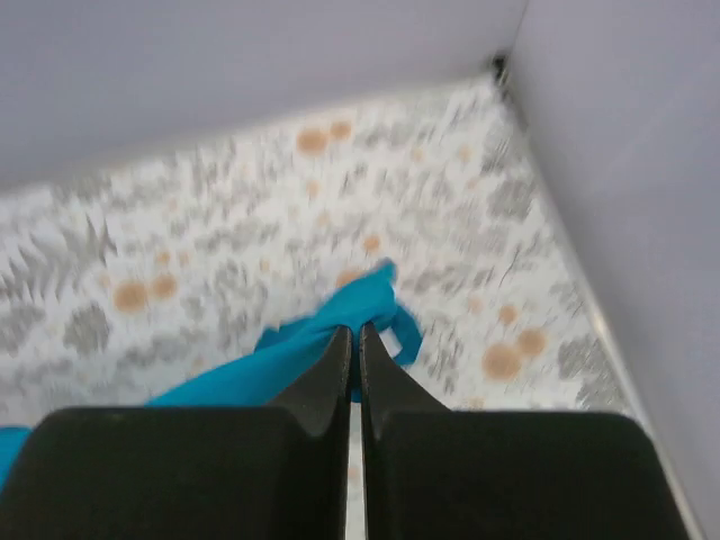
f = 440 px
[request] How far away does the surface at 692,275 sit from the point where this was shot?
[reply] 0.382 m
[request] How far away does the surface at 628,381 sit from the point where this was shot?
[reply] 0.461 m
[request] How far away does the surface at 612,187 sit from the point where this was shot?
[reply] 0.456 m
[request] How far away does the surface at 410,56 sit from the point where this was shot?
[reply] 0.571 m
[request] How far away does the surface at 45,506 sit from the point where this was shot?
[reply] 0.030 m
[request] How far away does the surface at 700,351 sit from the point where this was shot?
[reply] 0.393 m
